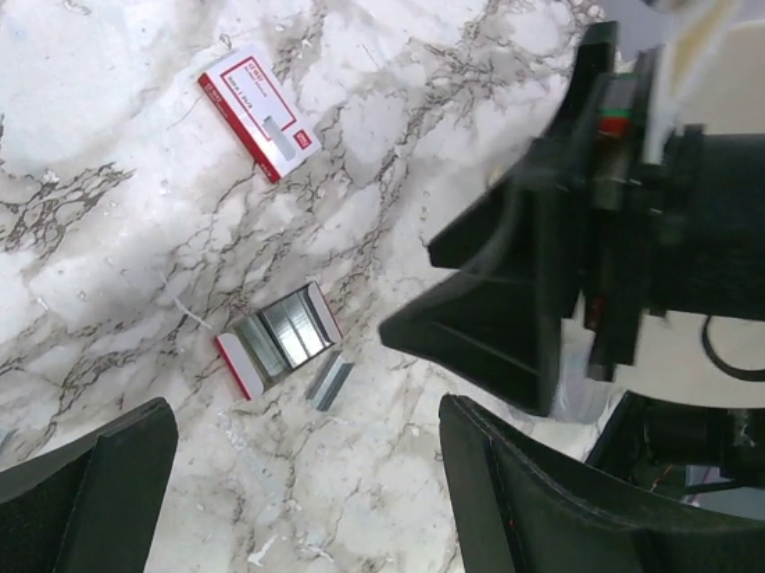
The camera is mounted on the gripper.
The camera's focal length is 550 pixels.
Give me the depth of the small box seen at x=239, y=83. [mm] 299 mm
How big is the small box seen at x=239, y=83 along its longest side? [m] 0.067 m
